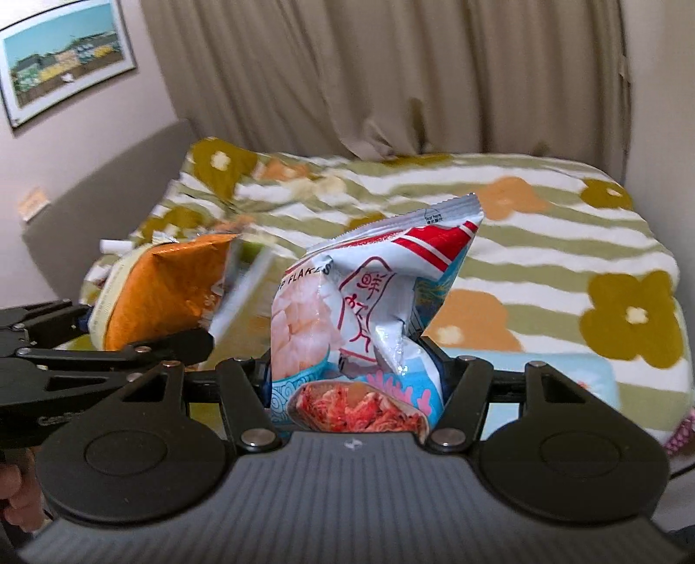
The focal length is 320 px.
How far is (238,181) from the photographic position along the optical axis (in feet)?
3.767

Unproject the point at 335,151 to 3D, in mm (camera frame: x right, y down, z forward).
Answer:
(-77, -546, 1401)

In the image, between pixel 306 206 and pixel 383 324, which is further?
pixel 306 206

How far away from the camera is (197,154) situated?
1139 mm

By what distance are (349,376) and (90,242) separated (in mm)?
1361

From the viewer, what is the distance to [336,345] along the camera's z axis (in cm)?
10.7

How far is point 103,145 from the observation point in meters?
1.050

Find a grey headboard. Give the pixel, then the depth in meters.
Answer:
(109, 204), 1.042 meters

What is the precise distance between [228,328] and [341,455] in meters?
0.264

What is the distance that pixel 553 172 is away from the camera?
870mm

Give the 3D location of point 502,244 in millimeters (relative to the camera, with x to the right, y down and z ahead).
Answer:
(360, -65, 715)

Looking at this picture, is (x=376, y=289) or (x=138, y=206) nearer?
(x=376, y=289)

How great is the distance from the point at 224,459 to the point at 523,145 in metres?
1.362

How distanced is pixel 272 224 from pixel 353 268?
95.5 cm

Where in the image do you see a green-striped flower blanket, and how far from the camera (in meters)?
(543, 243), 0.677 meters

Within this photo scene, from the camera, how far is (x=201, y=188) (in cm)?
118.3

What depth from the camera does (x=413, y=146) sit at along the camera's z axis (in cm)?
120.9

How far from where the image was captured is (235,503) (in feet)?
0.129

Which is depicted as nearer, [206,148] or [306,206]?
[306,206]
